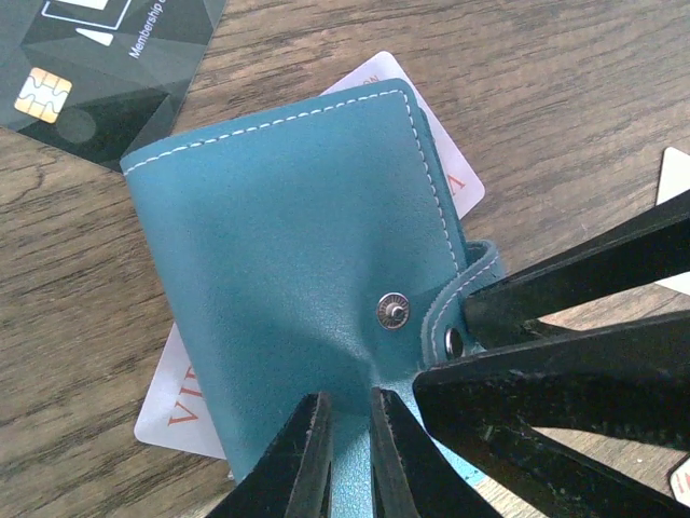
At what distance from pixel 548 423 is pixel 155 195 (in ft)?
0.269

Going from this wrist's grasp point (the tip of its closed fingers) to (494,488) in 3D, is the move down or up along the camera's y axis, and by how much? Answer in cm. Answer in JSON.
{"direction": "down", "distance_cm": 3.6}

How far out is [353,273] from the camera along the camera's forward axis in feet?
0.316

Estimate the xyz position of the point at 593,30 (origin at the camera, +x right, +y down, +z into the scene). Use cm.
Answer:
(9.0, -8.6, 15.4)

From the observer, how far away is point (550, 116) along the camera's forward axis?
146mm

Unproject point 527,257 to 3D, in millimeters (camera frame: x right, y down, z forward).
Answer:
(59, -2, 140)

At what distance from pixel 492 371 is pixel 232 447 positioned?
60mm

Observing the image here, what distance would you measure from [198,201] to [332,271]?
0.032 m

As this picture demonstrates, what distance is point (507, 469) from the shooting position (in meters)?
0.074

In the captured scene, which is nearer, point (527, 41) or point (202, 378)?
point (202, 378)

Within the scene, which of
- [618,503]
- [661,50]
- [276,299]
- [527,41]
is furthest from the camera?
[661,50]

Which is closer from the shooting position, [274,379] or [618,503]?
[618,503]

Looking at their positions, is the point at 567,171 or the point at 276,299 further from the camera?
the point at 567,171

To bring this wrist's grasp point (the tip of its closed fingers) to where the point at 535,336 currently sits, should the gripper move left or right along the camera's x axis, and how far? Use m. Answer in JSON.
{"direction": "right", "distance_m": 0.043}

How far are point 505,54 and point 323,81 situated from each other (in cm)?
6.6

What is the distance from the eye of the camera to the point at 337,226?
9.5cm

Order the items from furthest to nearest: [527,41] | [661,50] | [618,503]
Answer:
[661,50]
[527,41]
[618,503]

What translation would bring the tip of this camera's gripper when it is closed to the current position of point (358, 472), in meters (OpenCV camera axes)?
(0.002, 0.014, 0.003)

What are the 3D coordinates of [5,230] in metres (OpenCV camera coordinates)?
(-0.077, -0.007, 0.093)

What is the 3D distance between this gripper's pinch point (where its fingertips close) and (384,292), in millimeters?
29

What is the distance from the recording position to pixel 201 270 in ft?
0.287

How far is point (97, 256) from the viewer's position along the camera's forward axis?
99 millimetres

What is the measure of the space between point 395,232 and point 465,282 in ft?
0.073

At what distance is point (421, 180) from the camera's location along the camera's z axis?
0.103 metres

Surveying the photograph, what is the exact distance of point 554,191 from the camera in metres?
0.145

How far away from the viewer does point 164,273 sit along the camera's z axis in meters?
0.090

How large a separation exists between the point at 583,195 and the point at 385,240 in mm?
92
